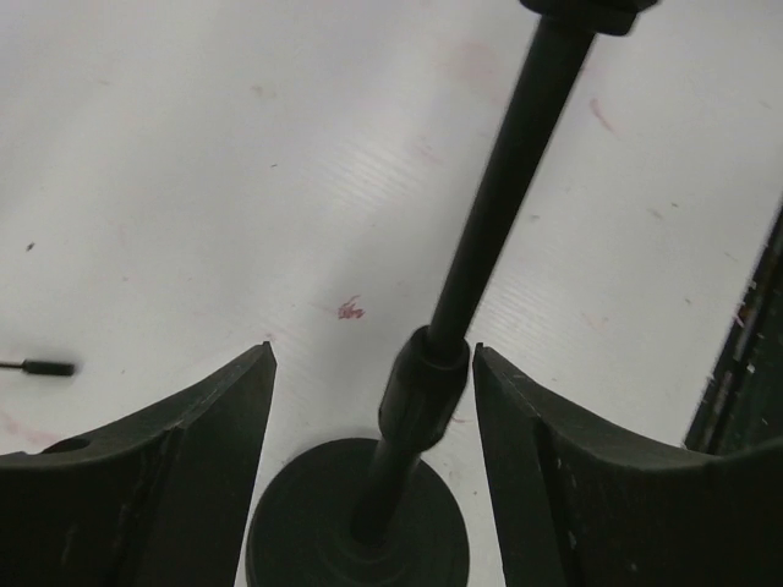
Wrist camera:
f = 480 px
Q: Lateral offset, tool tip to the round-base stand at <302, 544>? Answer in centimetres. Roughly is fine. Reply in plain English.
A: Should be 4 centimetres left.
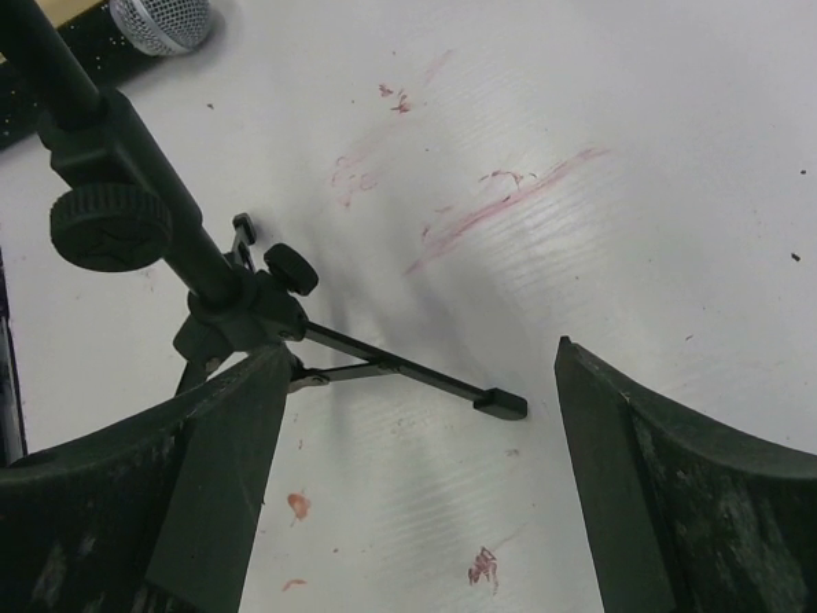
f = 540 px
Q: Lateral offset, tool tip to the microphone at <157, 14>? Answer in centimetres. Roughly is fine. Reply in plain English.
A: Should be 15 centimetres left.
